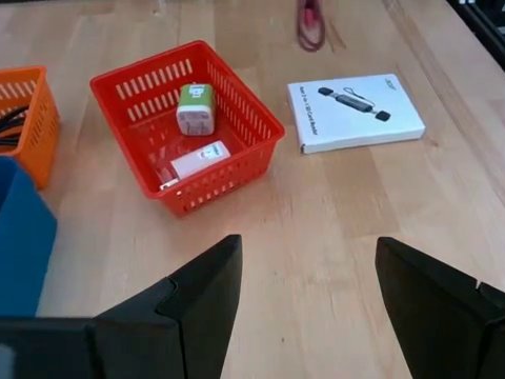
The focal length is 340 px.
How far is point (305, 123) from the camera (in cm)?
32.5
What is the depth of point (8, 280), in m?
0.21
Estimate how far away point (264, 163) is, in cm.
28.6
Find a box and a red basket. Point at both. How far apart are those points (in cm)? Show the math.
Box: pixel (354, 111), depth ≈ 33.2 cm
Red basket: pixel (136, 91), depth ≈ 32.6 cm
Difference in the image plane ≈ 21.1 cm
Depth difference = 33.2 - 32.6 = 0.6 cm
Straight-line distance = √(difference in the image plane² + depth difference²) = √(21.1² + 0.6²) = 21.1 cm
